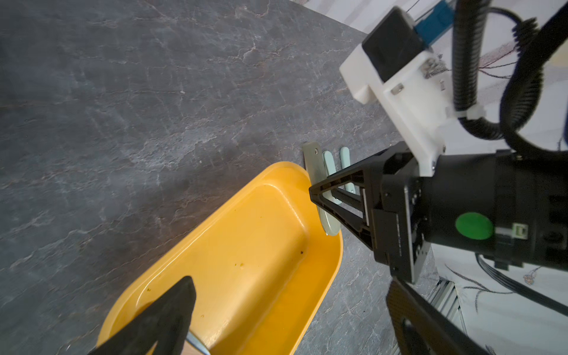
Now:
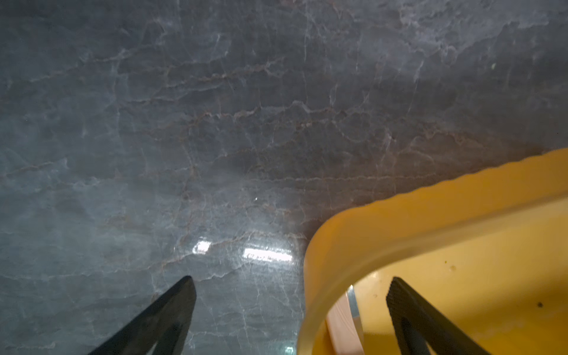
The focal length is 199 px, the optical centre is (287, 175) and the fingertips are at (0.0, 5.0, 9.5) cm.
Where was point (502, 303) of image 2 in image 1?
[282, 264]
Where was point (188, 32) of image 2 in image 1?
out of view
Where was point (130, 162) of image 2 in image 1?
out of view
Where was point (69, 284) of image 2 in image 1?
out of view
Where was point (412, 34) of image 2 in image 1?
[143, 165]
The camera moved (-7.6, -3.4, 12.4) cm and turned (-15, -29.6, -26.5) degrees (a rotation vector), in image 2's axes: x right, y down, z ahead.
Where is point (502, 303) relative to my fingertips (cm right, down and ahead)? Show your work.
In image 1: (282, 264)
Lens distortion: small
With the camera's turn undone = (282, 264) rotated by (15, 29.6, 26.5) degrees = (356, 224)
Shift in x = 356 - 502 = -146 px
Pixels from centre = 356 - 287 = 69 px
Depth = (focal length * move right - pixels from centre * move ahead) / shift = (199 * (-7.6) - 69 * 12.4) / (-146) = (-1512.4 - 855.6) / (-146) = -2368 / (-146) = 16.2 cm
Right of the camera: about 17.6 cm
Down from the camera: about 9.8 cm
From the fingertips = (right, down, depth) - fingertips = (17.6, 9.8, 16.2) - (0.0, 5.0, 9.5) = (17.6, 4.8, 6.7) cm
Between the fingers? no
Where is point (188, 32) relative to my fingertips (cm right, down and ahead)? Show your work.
In image 1: out of view, so can't triangulate
Depth by eye: about 10.8 cm
Right of the camera: about -5.4 cm
Down from the camera: about -7.3 cm
From the fingertips = (right, down, depth) - fingertips = (-5.4, -7.3, 10.8) - (0.0, 5.0, 9.5) = (-5.4, -12.3, 1.3) cm
Between the fingers? no
